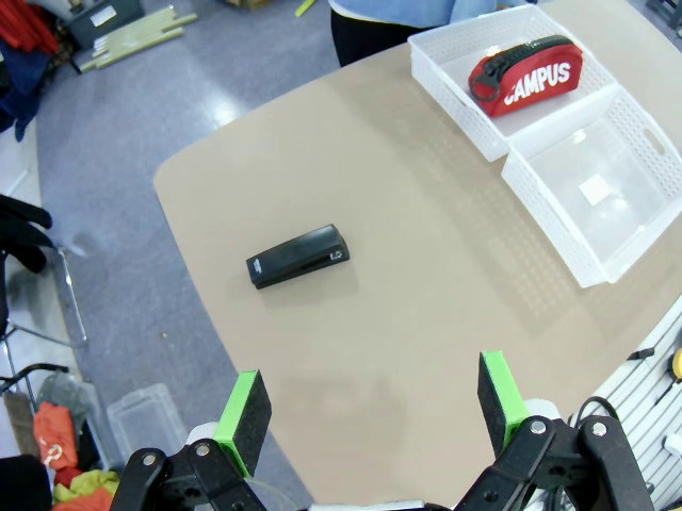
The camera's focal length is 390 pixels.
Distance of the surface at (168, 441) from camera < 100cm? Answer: no
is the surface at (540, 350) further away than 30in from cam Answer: no
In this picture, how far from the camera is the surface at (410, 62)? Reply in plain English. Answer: The surface at (410, 62) is at a depth of 56.7cm.
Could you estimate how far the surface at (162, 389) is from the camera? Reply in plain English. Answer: The depth of the surface at (162, 389) is 130.8cm.
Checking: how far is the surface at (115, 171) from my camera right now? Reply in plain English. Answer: The estimated depth of the surface at (115, 171) from the camera is 162.7cm.
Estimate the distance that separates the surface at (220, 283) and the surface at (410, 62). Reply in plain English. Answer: The real-world distance between the surface at (220, 283) and the surface at (410, 62) is approximately 45.2cm.
